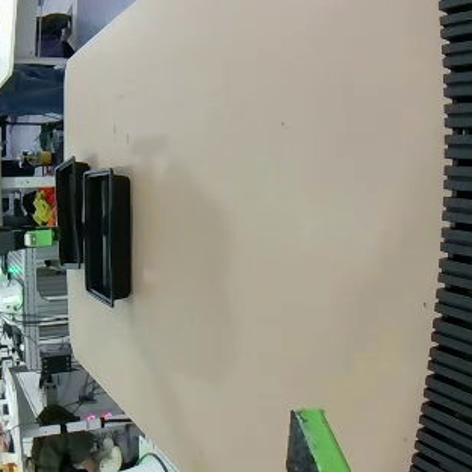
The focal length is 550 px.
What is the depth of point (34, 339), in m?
2.574
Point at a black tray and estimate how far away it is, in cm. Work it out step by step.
Position in the image: (105, 188)
Edges: (107, 170), (107, 303)
Span in the image = 303 - 170 = 133 px
Real span ≈ 19.0 cm
Depth = focal length · real span / span in the image = 550 · 19.0 / 133 = 78.6 cm
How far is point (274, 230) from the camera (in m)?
0.435
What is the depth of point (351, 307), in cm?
35.6
